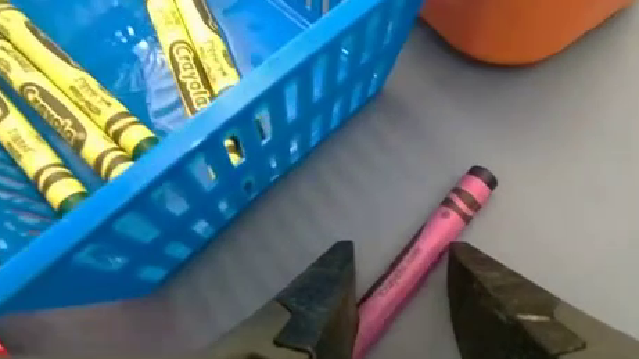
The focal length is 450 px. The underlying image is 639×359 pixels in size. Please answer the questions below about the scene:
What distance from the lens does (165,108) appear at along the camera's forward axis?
0.125 meters

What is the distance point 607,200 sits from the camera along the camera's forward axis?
10.4 centimetres

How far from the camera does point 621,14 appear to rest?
12.4 centimetres

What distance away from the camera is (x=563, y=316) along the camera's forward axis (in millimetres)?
64

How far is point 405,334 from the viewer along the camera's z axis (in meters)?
0.097

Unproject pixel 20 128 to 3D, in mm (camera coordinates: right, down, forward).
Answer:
(-73, -12, 117)

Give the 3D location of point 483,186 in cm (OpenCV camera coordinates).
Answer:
(3.8, 0.2, 10.3)

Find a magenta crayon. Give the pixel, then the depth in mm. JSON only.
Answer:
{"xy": [424, 241], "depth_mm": 100}

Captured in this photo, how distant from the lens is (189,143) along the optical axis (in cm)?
6.6

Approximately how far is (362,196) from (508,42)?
0.176ft

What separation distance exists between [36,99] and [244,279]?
69mm

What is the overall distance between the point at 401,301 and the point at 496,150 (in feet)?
0.151

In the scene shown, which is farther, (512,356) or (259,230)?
(259,230)

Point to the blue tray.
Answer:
(265, 107)

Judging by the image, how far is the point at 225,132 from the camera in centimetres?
6.8

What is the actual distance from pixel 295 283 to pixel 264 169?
2.9 centimetres

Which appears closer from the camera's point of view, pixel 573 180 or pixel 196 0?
pixel 573 180

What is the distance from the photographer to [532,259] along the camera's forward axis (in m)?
0.100

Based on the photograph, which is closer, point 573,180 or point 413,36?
point 573,180
